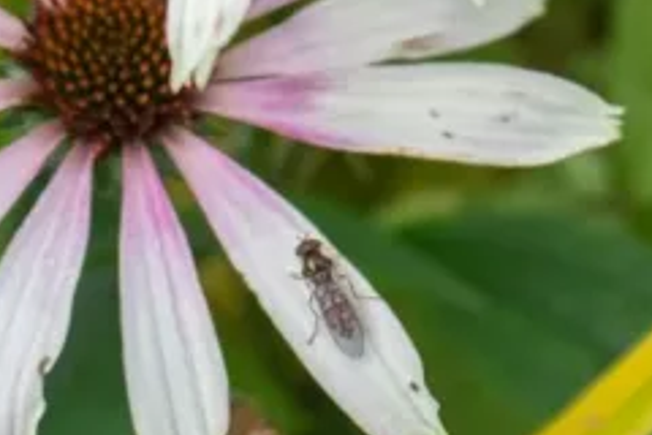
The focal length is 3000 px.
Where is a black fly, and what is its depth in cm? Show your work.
Position in the image: (330, 297)
Endpoints: (305, 235), (357, 357)
Size in the image = sqrt((357 - 305)^2 + (357 - 235)^2) = 133 px
True size: about 1.3 cm
Depth = focal length * true size / size in the image = 3000 * 1.3 / 133 = 29.3 cm
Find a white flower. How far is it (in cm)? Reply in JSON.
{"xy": [88, 126], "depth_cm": 32.0}
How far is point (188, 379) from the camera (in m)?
0.29
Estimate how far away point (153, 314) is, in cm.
29.0
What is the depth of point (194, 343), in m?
0.29
